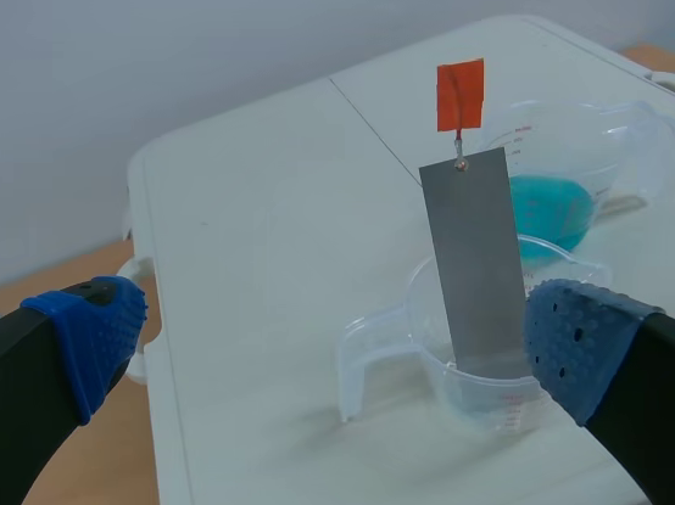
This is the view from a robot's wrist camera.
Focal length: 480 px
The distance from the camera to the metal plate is 26 centimeters.
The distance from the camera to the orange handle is 22 centimeters.
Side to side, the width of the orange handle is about 2 centimeters.
